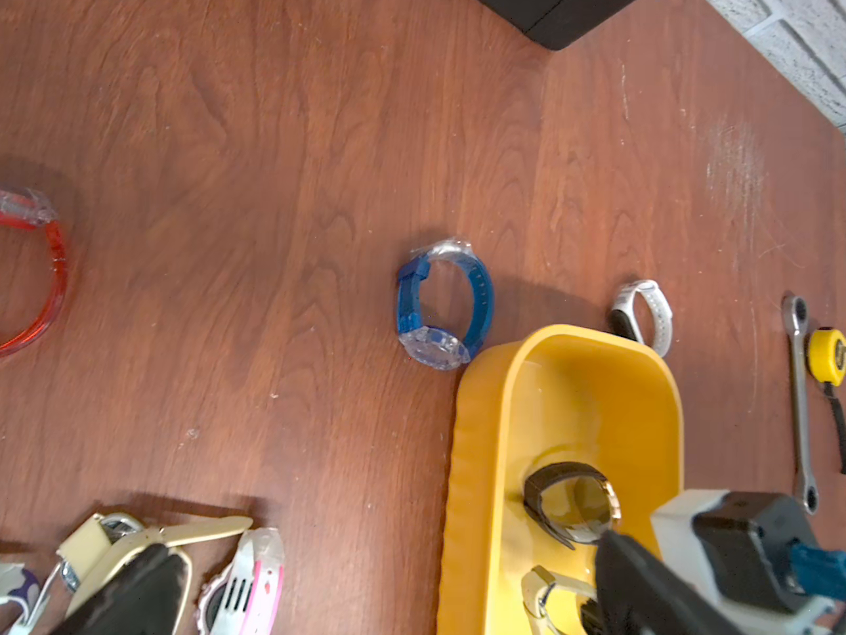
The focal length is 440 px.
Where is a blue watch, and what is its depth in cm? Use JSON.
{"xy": [431, 344], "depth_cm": 26.7}
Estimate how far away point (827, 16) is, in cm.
51.9
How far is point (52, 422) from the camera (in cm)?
20.4
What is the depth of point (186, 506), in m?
0.225
